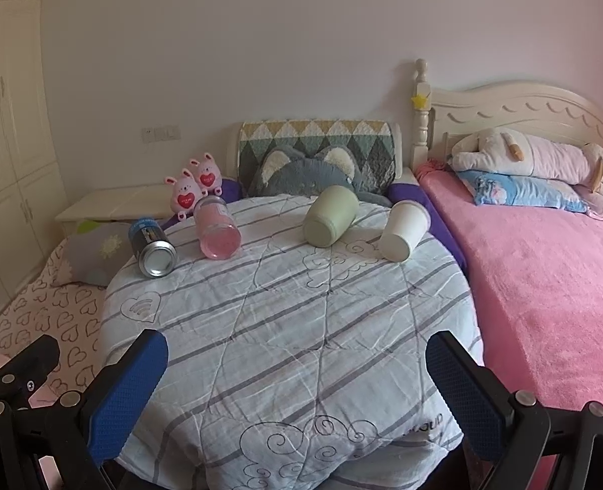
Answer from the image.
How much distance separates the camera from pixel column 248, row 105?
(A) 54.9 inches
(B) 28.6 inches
(A)

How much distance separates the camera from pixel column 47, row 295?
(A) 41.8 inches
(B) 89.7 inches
(A)

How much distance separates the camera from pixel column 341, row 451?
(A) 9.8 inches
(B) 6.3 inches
(A)

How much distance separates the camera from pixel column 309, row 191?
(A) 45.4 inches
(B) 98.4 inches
(A)

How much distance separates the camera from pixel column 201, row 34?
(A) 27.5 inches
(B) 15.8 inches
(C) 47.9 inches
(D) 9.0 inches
(C)

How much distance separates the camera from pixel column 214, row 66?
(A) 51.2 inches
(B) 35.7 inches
(A)

